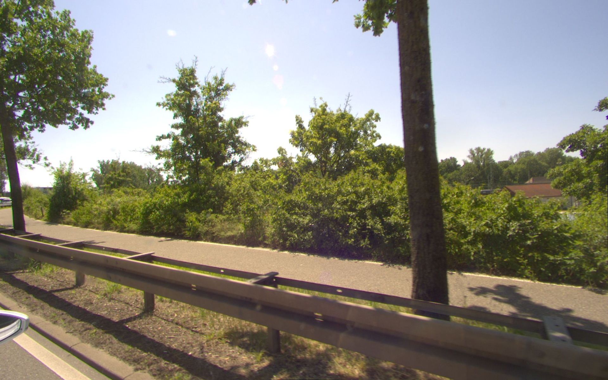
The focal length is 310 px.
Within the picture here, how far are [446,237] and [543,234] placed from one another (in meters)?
3.27

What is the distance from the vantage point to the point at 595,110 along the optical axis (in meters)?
9.30

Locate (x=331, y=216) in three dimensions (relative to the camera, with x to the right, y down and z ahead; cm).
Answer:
(55, 41, 644)

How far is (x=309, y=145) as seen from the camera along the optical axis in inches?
342

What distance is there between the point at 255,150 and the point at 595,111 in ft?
36.0

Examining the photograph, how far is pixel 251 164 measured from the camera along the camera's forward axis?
13.2 meters

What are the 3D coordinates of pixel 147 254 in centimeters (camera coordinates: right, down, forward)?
(-365, 131, 725)

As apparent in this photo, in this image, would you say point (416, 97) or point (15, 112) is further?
point (15, 112)

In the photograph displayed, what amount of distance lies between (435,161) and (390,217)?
190 inches

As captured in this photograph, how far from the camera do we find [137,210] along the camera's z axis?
1066cm

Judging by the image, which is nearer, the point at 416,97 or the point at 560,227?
the point at 416,97

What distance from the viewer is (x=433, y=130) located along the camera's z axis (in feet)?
8.24

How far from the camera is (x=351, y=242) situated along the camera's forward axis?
600 centimetres

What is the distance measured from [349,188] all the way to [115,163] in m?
23.1

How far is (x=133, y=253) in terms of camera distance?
7.43 m

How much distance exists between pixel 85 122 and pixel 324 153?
812 cm

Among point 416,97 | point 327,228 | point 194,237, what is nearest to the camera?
point 416,97

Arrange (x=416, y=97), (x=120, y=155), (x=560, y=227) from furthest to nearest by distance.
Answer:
1. (x=120, y=155)
2. (x=560, y=227)
3. (x=416, y=97)

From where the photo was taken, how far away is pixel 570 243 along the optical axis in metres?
4.57

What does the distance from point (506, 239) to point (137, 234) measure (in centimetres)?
1053

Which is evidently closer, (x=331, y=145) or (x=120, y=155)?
(x=331, y=145)

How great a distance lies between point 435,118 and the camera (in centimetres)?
249

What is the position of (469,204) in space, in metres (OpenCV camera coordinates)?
(3.32, 0.17, 6.27)
